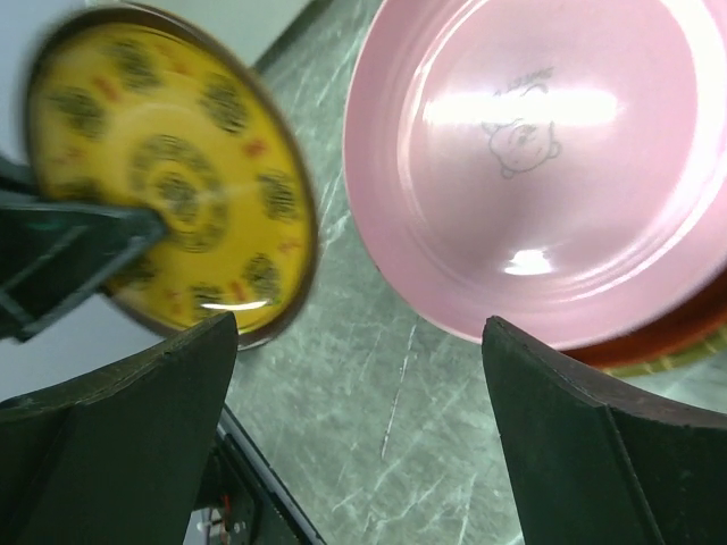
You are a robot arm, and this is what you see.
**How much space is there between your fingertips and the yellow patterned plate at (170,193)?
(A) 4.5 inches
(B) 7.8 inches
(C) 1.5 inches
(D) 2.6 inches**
A

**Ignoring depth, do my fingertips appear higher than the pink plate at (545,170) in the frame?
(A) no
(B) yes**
A

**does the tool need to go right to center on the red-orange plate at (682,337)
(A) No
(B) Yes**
B

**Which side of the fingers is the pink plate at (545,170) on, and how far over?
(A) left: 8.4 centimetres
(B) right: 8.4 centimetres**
B

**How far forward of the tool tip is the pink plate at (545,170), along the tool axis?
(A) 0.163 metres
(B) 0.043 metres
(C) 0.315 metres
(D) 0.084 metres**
D

